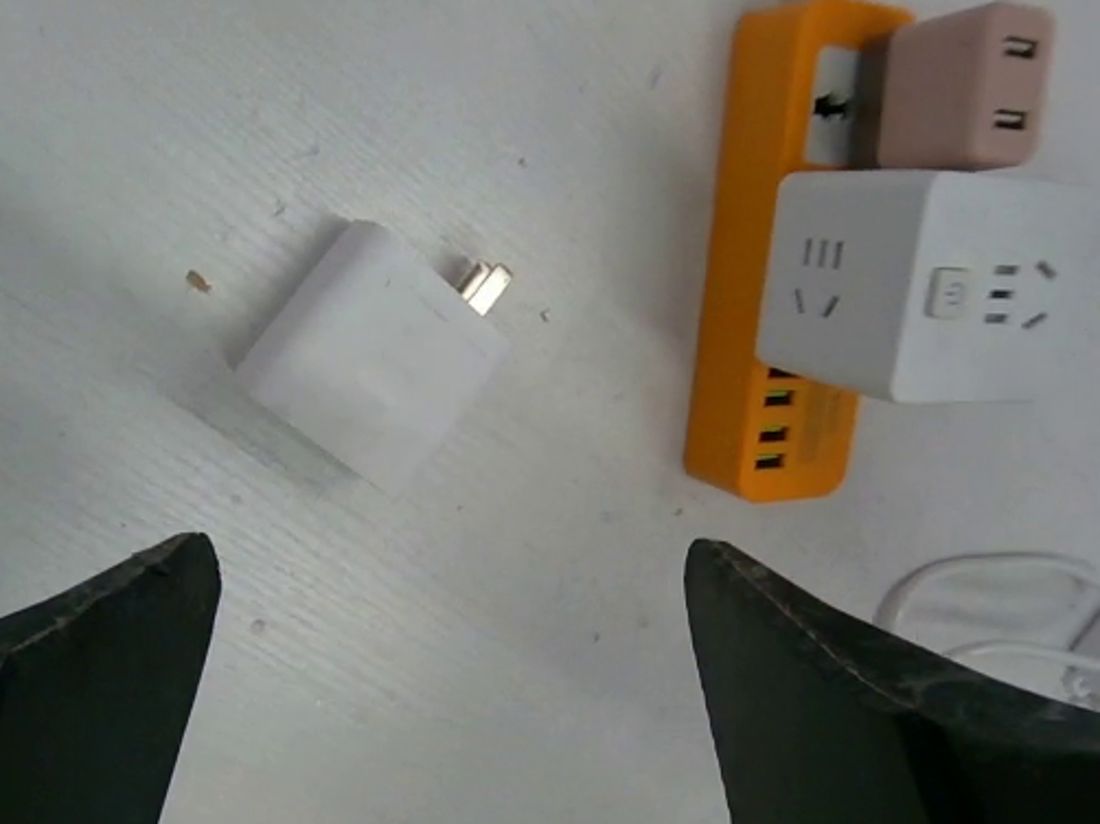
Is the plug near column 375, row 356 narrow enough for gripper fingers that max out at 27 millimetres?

Nope.

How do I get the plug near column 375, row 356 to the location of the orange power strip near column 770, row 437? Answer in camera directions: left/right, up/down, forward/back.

Right 126 millimetres; down 19 millimetres; forward 64 millimetres.

